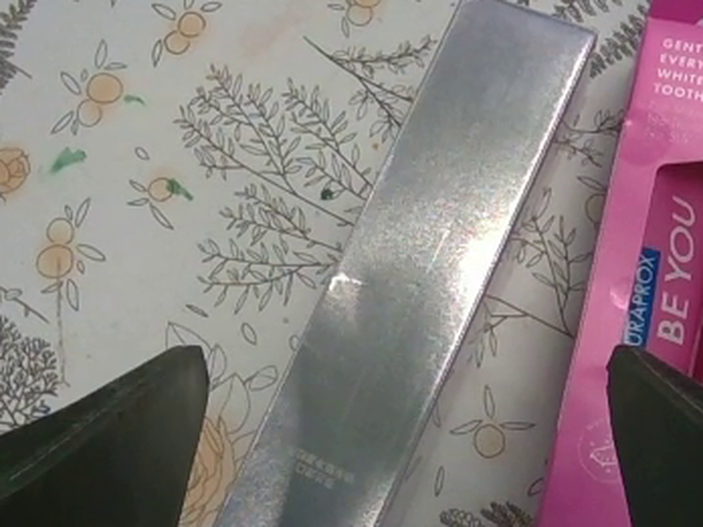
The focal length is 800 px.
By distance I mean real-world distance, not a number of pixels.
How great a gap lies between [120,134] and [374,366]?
13.1 cm

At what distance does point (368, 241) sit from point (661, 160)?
0.079 m

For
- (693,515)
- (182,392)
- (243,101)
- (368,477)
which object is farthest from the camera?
(243,101)

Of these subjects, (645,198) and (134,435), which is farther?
(645,198)

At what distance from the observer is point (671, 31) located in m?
0.208

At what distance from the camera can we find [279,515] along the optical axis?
193 mm

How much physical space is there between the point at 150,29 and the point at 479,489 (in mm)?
186

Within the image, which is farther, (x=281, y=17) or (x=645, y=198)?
(x=281, y=17)

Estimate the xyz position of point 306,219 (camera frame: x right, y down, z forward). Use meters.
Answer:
(-0.014, -0.014, 0.252)

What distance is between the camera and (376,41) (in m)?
0.260

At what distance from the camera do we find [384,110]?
0.835 ft

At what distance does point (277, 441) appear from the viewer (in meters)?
0.197

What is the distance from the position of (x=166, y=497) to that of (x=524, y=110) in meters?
0.128

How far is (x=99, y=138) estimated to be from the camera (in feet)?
0.892

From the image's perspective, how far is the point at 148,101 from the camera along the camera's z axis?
27.1 cm

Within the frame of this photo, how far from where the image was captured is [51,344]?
0.261 meters

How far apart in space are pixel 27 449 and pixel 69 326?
6.80 inches

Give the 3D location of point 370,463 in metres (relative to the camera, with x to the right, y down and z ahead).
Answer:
(0.005, 0.048, 0.191)

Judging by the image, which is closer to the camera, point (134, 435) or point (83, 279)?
point (134, 435)

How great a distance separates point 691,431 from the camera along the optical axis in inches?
3.97

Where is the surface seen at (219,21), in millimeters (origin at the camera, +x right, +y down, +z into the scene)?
(-44, -82, 272)

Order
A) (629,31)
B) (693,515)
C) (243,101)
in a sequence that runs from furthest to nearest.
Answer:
1. (243,101)
2. (629,31)
3. (693,515)

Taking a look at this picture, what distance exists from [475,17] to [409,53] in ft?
0.166
